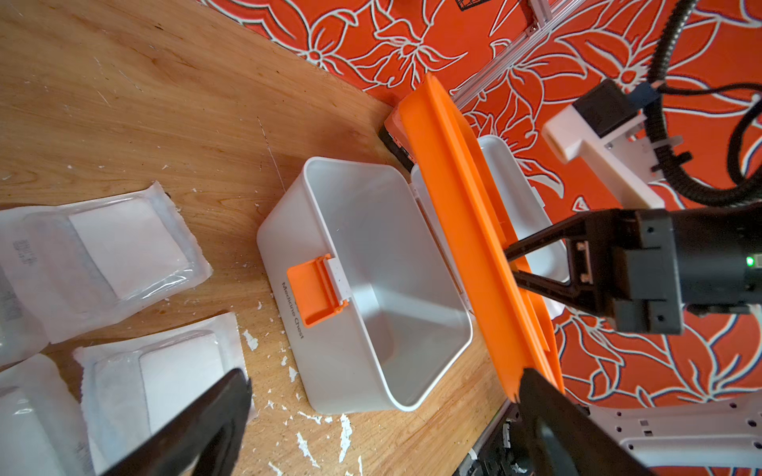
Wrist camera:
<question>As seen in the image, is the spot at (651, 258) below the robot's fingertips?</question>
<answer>no</answer>
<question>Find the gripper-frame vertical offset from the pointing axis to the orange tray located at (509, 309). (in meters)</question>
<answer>down 0.033 m</answer>
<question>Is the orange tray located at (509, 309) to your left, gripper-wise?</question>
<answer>no</answer>
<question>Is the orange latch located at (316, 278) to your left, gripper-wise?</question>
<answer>yes</answer>
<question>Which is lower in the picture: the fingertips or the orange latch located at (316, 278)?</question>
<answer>the fingertips</answer>
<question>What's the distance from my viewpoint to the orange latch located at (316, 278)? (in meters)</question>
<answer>roughly 0.212 m</answer>
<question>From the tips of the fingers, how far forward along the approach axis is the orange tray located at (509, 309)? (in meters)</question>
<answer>roughly 0.070 m</answer>
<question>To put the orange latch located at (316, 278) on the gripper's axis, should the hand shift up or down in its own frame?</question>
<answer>down</answer>
